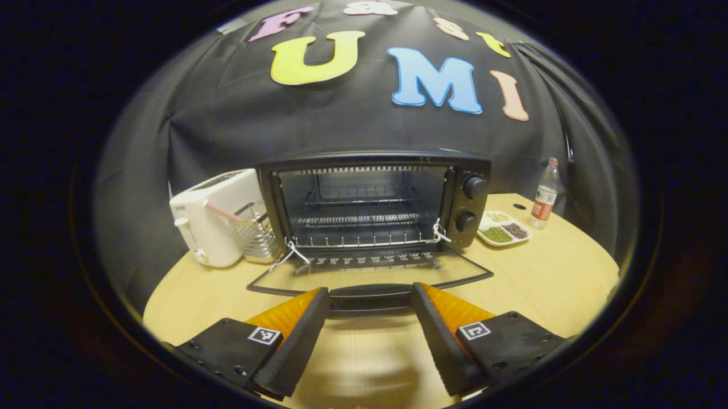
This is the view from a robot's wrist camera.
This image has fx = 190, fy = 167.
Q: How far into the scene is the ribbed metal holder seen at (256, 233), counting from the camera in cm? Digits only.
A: 30.1
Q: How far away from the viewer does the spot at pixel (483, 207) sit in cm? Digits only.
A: 27.3
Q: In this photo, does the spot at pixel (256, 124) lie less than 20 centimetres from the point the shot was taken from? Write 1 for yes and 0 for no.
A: 0
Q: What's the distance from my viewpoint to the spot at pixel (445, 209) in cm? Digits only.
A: 27.9
